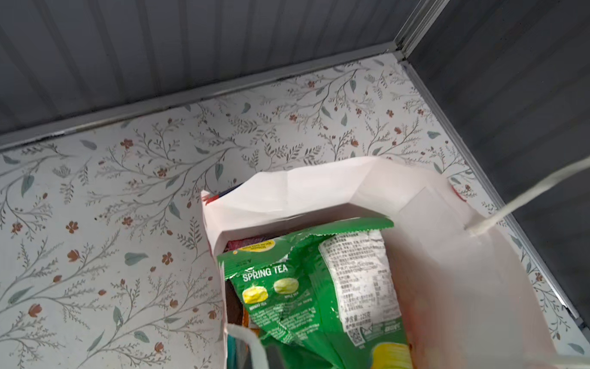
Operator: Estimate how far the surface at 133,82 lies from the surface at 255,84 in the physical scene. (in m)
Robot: Roughly 0.220 m.
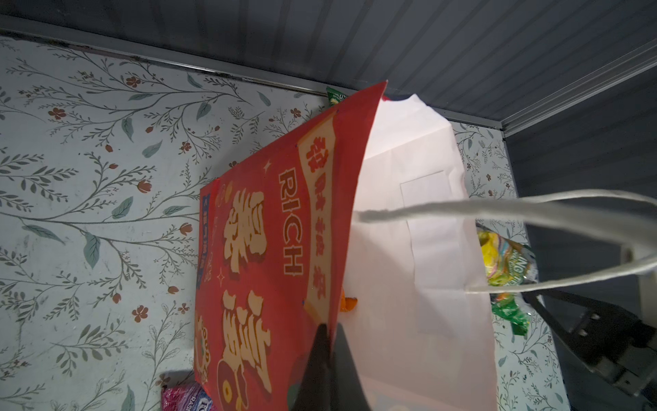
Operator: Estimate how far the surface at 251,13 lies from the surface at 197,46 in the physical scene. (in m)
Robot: Roughly 0.108 m.
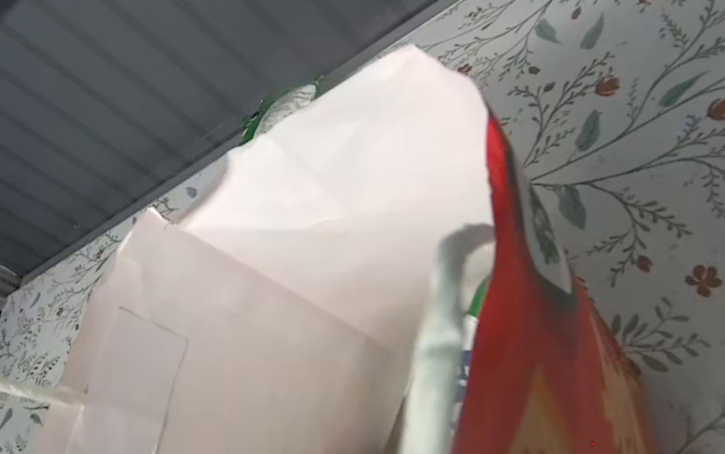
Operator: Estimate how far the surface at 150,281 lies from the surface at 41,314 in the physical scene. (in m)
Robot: Roughly 0.706 m.
